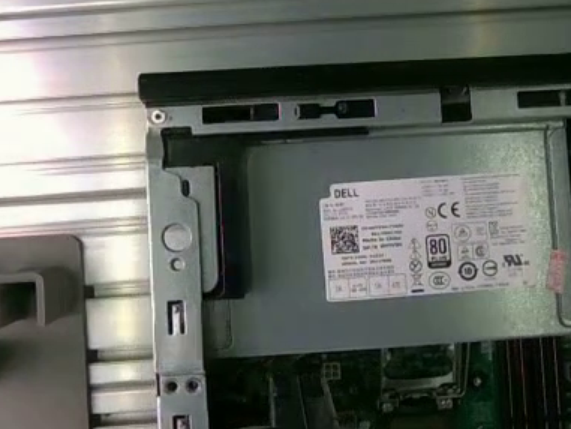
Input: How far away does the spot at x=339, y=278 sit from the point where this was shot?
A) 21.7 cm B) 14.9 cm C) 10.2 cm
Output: A
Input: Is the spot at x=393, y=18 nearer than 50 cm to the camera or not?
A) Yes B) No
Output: A
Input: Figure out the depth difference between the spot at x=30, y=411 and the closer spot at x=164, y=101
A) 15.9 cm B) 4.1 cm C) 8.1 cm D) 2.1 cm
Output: A
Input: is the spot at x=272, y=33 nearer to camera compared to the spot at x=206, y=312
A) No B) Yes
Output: A
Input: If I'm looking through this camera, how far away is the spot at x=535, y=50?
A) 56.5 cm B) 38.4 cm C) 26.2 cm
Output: B
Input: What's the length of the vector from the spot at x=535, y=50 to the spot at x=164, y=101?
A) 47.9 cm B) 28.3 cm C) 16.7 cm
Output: B
